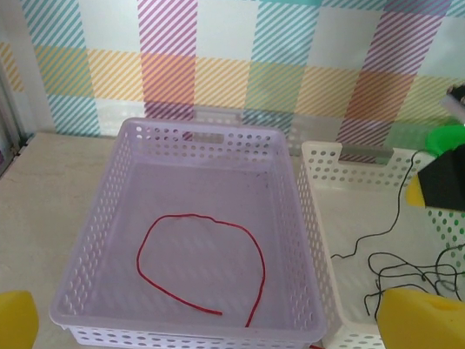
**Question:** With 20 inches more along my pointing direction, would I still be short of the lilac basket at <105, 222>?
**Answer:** No.

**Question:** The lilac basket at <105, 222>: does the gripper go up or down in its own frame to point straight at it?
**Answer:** To aim directly at the lilac basket at <105, 222>, the end effector must shift, in its own frame, down.

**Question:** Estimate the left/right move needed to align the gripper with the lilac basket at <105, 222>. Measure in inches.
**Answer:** 5.1 inches to the left to line up with the lilac basket at <105, 222>.

